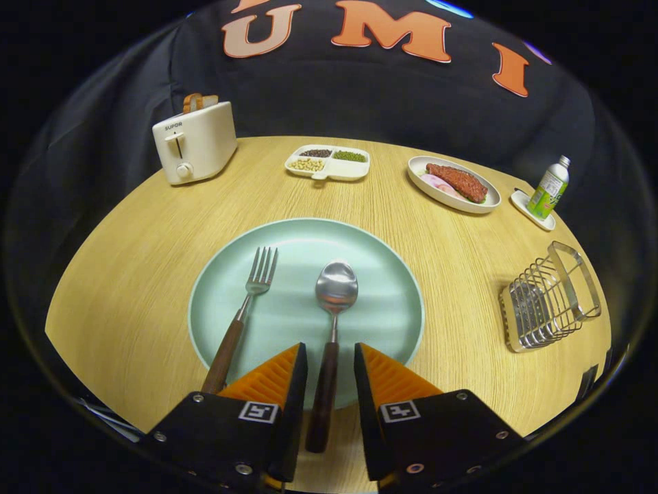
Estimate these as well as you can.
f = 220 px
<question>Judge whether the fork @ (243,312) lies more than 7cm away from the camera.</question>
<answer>Yes.</answer>
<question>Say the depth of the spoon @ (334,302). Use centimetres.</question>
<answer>19.2</answer>
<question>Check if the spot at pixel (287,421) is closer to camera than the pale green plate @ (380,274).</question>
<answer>Yes.</answer>
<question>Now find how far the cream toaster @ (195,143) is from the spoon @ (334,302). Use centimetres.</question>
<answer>38.4</answer>
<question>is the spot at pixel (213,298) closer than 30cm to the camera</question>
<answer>Yes.</answer>
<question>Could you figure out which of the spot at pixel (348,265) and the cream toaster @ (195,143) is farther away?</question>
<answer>cream toaster @ (195,143)</answer>
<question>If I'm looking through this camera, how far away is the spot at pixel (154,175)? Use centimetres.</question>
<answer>42.9</answer>
